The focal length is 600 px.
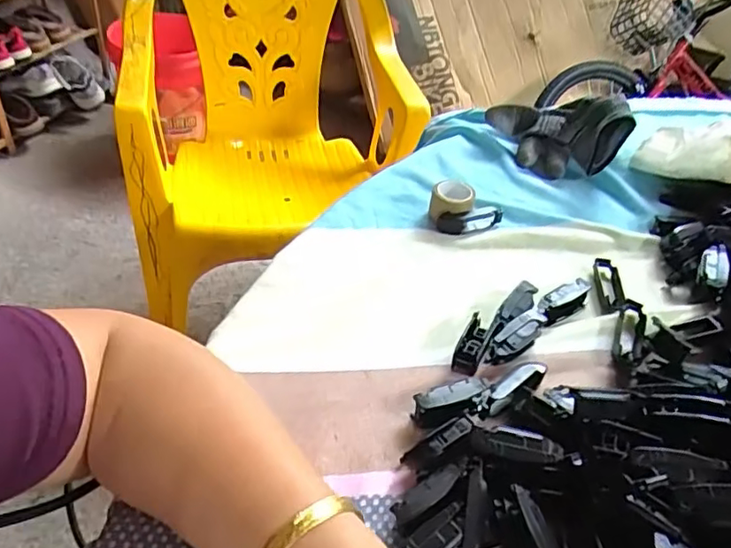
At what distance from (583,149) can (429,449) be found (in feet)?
1.19

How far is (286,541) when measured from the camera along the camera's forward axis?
0.22m

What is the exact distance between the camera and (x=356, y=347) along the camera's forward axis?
0.39 meters

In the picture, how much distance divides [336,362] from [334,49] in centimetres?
226.6

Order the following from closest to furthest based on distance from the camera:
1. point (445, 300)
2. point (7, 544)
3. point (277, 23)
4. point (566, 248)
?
point (445, 300)
point (566, 248)
point (7, 544)
point (277, 23)

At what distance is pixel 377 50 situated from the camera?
1277 millimetres

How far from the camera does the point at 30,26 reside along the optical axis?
2165 mm

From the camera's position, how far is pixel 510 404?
1.141 ft

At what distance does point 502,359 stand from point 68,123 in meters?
2.23

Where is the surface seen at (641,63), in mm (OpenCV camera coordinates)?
(969, -742, 2096)

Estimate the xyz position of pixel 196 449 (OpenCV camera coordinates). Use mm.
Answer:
(-70, 73, 248)

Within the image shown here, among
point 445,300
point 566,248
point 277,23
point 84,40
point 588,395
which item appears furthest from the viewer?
point 84,40

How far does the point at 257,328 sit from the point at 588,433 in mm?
213

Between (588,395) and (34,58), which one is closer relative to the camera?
(588,395)

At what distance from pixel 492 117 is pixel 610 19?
5.943 ft

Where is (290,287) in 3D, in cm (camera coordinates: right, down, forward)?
(-5.3, 1.0, 42.6)

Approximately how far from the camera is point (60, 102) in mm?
2149

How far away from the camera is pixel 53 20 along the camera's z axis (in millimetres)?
2225

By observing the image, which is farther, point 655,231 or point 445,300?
point 655,231

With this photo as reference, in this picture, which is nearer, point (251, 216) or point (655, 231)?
point (655, 231)

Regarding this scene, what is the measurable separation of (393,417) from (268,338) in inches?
3.93

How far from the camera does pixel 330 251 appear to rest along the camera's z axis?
45.1cm

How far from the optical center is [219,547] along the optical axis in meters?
0.25
